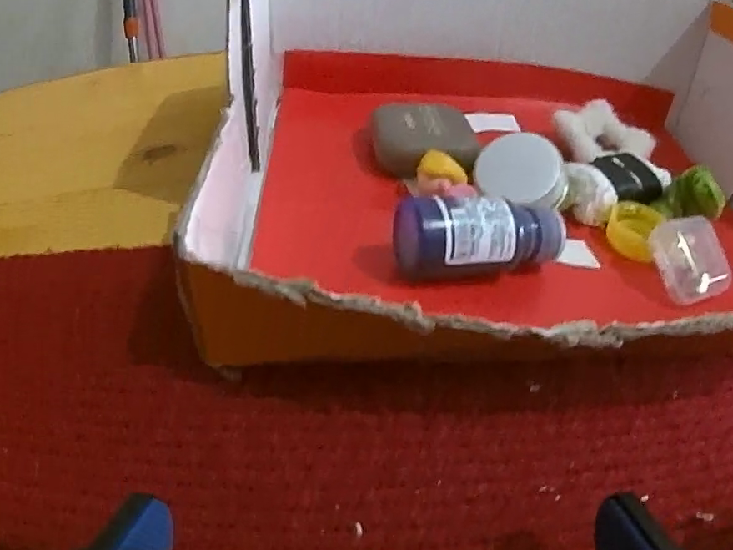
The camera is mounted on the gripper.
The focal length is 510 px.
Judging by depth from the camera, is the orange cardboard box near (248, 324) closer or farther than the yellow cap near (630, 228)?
closer
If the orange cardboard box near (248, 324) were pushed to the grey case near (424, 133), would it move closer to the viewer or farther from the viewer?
farther
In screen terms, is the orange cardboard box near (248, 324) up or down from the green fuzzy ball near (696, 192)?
down
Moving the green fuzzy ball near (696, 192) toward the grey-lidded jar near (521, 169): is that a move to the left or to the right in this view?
left
